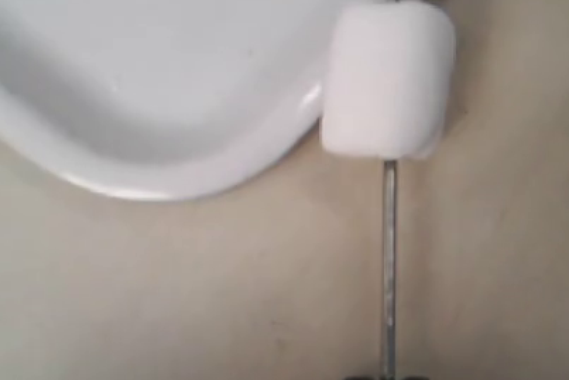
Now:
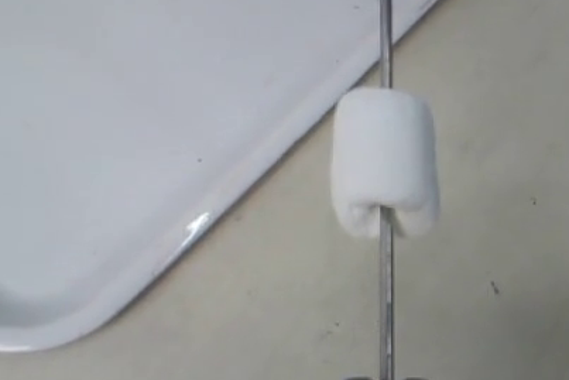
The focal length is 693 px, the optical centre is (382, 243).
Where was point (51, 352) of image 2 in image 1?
[204, 201]
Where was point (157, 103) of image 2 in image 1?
out of view
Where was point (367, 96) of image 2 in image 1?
moved
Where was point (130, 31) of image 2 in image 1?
out of view
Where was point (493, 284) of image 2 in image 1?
out of view
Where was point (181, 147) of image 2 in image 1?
out of view
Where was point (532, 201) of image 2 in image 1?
out of view
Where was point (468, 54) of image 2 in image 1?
out of view
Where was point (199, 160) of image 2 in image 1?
out of view
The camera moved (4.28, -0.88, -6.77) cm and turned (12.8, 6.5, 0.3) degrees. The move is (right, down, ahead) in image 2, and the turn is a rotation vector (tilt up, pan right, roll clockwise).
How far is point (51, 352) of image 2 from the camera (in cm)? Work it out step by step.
In image 1: (204, 201)
Lens distortion: small
Without the rotation = (204, 201) rotated by (-12.8, -6.5, -0.3) degrees = (114, 360)
Parallax in x = 114 − 51 = 63 px
Pixels from centre = 114 − 382 = -268 px
Depth = (focal length × move right − pixels from centre × move ahead) ÷ parallax = (693 × 4.28 − (-268) × (-6.77)) ÷ 63 = (2966.04 − 1814.36) ÷ 63 = 1151.68 ÷ 63 = 18.3 cm
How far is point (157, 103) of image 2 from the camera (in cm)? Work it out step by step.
In image 1: out of view, so can't triangulate
Depth by eye ≈ 22.9 cm
